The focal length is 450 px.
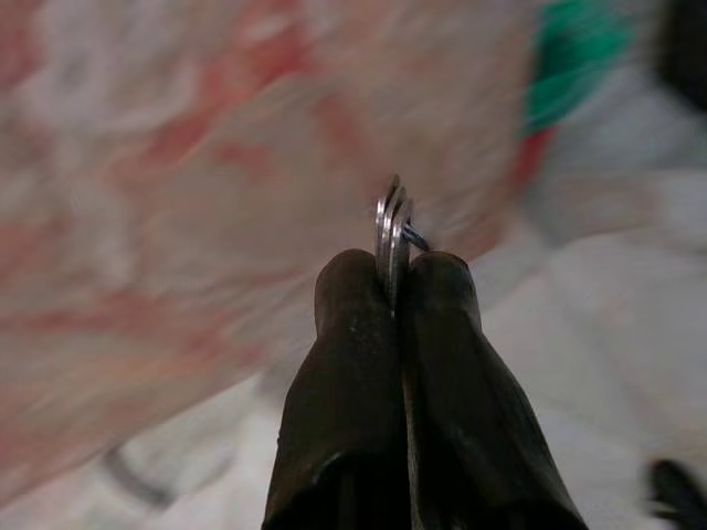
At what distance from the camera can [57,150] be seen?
236mm

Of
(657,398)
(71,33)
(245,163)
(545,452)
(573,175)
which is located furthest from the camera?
(573,175)

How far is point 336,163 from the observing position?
0.337 meters

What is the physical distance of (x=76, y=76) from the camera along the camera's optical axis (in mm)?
214

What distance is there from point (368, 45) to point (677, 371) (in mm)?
784

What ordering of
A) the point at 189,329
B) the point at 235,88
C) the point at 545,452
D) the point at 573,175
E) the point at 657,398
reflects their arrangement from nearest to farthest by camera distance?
the point at 545,452
the point at 235,88
the point at 189,329
the point at 657,398
the point at 573,175

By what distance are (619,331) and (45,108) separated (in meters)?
0.855

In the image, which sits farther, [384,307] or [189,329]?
[189,329]

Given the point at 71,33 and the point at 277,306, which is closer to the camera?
the point at 71,33

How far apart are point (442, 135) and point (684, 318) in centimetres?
67.5

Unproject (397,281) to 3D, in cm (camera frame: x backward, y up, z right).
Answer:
(-8.4, -0.2, 0.7)

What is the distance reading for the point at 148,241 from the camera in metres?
0.312

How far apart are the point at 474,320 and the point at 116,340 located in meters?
0.388

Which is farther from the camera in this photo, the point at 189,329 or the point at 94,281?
the point at 189,329

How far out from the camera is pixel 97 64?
214mm

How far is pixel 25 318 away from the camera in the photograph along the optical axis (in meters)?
0.316

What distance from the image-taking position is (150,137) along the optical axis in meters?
0.254

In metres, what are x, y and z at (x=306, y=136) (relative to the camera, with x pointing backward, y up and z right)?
(-0.304, 0.092, -0.037)

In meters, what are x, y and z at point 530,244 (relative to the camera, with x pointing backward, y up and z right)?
(-0.851, 0.048, 0.329)

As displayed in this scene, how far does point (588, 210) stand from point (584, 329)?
0.240 meters

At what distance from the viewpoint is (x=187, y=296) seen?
0.376 m

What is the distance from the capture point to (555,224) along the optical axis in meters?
0.859

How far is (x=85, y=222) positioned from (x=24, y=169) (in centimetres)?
4.9
